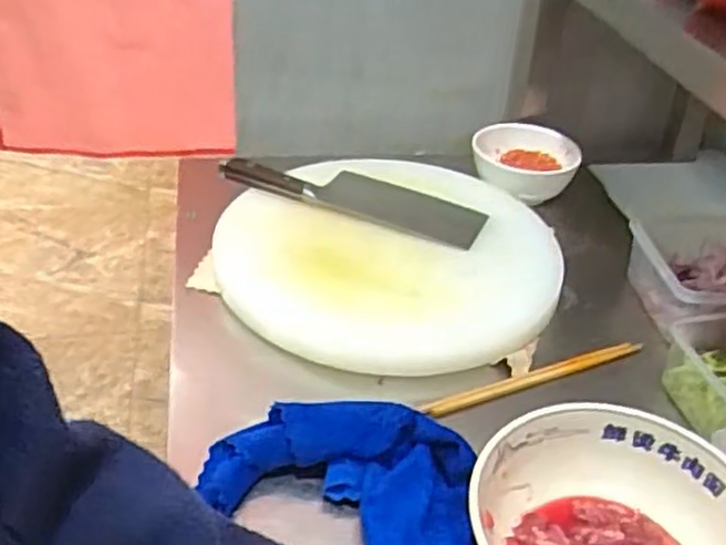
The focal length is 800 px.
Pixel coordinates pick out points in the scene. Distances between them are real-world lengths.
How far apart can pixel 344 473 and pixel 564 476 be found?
17.0 centimetres

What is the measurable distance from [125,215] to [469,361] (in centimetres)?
210.4

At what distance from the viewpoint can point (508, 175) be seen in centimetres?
97.7

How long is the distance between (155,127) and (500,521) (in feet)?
2.758

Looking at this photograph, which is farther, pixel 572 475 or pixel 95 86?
pixel 95 86

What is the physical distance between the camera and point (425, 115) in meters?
1.125

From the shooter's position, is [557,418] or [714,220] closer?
[557,418]

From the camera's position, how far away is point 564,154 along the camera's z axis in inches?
40.14

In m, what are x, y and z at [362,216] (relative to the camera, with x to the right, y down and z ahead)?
(0.000, -0.064, 0.919)

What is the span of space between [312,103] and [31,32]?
406 millimetres

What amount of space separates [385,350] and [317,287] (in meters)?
0.119

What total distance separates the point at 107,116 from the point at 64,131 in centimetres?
7.4

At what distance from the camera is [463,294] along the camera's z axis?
0.816 m

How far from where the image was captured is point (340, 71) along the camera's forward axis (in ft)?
3.556

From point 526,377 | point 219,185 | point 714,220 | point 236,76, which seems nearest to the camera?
point 526,377

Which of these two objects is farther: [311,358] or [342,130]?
[342,130]

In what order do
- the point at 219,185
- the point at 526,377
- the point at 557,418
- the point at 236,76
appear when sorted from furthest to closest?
the point at 236,76
the point at 219,185
the point at 526,377
the point at 557,418

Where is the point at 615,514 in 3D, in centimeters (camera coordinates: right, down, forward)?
(18.8, 18.0, 58.4)

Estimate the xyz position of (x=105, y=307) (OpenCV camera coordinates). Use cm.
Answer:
(-69.7, 9.5, 221.3)

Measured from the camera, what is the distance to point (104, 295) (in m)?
2.294

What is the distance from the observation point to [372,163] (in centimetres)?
101.4

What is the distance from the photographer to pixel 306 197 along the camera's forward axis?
0.929m

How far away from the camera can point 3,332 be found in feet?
1.075
